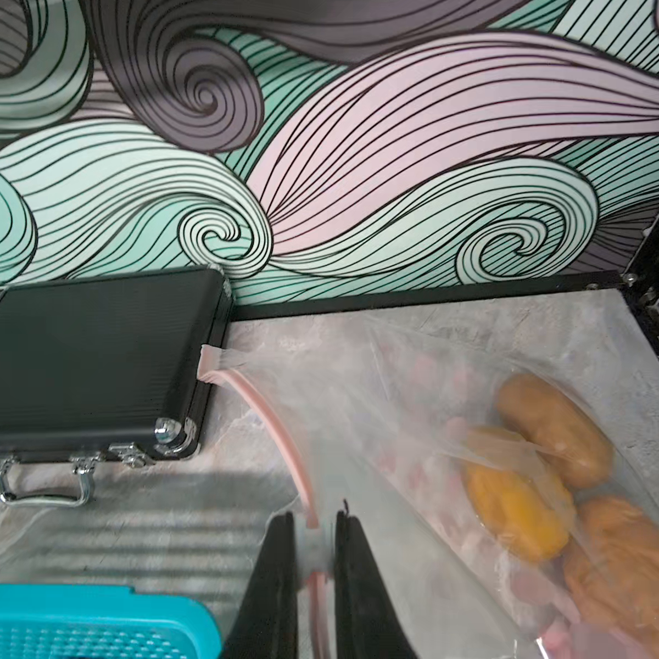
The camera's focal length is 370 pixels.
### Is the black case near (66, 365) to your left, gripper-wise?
yes

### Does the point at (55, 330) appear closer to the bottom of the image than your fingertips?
no

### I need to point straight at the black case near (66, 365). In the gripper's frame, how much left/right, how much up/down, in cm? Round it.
26 cm left / 12 cm down

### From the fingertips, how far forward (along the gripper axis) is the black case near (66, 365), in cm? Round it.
roughly 26 cm

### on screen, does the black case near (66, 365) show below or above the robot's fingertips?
above

